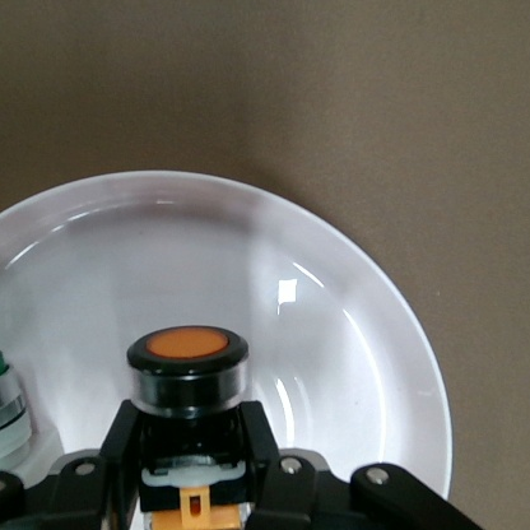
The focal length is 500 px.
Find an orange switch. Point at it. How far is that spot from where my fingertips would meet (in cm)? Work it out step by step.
Where the fingertips would meet: at (193, 426), depth ≈ 16.4 cm
Orange switch: at (187, 379), depth ≈ 12.5 cm
Forward = object depth - fingertip depth = 12.5 - 16.4 = -3.9 cm
Right of the fingertips ≈ 0.1 cm
Down from the fingertips ≈ -2.6 cm
Distance = √(forward² + right² + down²) = √((-3.9)² + 0.1² + (-2.6)²) = 4.7 cm
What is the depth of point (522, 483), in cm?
17.7
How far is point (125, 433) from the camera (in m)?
0.136
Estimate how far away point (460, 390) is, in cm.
17.3
